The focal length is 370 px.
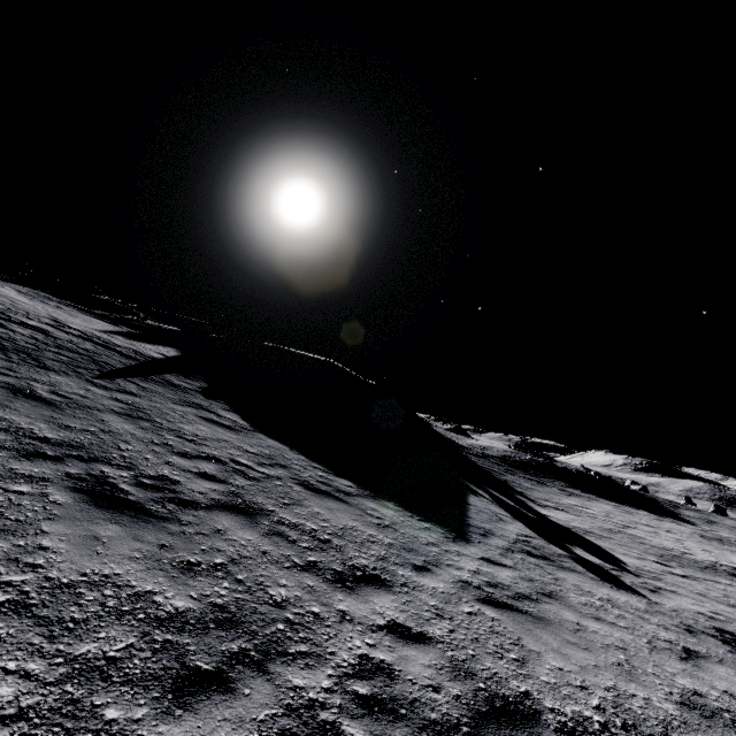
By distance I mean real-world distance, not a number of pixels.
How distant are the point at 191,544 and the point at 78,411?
4.75m

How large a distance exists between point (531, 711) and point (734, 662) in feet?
19.0

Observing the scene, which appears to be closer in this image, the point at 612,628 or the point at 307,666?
the point at 307,666

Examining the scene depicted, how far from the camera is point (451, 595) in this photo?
18.1ft

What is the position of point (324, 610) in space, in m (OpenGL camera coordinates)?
(-0.48, -2.71, -4.11)

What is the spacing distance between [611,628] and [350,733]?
5707 mm

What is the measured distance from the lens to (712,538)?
26266 millimetres

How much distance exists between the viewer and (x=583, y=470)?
149 ft

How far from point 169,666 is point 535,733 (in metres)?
3.23

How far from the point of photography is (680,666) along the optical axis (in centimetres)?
562

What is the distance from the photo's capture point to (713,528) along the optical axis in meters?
34.2

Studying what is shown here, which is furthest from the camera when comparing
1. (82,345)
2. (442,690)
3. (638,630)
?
(82,345)

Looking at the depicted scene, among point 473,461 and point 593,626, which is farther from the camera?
point 473,461

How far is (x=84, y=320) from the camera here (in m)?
21.7

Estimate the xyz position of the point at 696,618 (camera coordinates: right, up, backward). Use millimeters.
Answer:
(7319, -5576, -8203)

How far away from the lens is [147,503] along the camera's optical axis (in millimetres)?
4922

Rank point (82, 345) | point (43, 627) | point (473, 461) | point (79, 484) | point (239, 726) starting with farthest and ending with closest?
1. point (473, 461)
2. point (82, 345)
3. point (79, 484)
4. point (43, 627)
5. point (239, 726)

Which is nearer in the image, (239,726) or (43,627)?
(239,726)

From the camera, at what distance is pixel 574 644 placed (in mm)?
5246

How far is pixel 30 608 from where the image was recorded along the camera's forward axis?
110 inches

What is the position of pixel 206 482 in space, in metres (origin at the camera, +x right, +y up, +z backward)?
(-2.76, -1.95, -6.28)

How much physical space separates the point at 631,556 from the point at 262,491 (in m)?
13.4

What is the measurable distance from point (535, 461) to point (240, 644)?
47255mm
